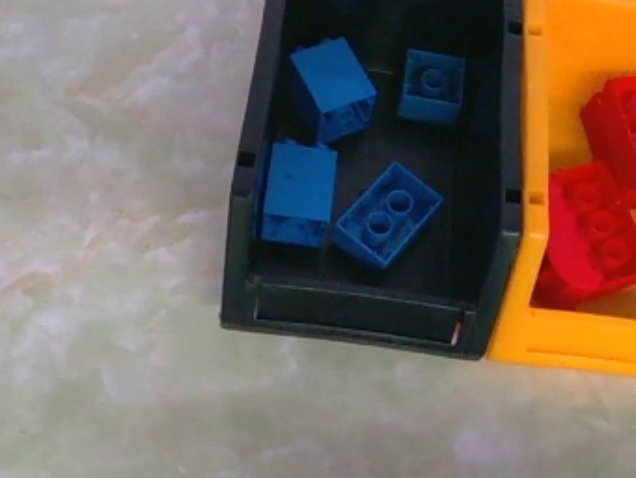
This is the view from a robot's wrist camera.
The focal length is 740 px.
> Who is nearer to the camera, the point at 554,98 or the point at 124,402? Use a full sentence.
Comparing the point at 554,98 with the point at 124,402, the nearer to the camera is the point at 124,402.
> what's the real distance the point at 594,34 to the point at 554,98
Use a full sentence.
The estimated distance from the point at 554,98 to the point at 594,34 is 4.9cm.
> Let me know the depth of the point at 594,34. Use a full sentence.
In this image, the depth of the point at 594,34 is roughly 37.5cm.
